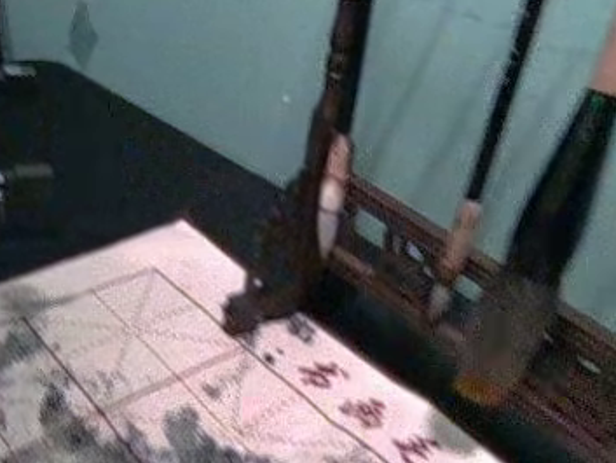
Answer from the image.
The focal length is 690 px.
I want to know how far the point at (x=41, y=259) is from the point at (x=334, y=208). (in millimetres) 217 mm or so.
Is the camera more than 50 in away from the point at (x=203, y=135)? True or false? False
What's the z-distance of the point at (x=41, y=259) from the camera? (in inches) Roughly 18.1 in from the viewpoint.
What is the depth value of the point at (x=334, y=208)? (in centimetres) Somewhere near 37.7 cm.
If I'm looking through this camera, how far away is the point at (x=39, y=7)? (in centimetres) Somewhere near 82.9 cm.
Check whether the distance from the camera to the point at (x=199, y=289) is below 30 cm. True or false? False
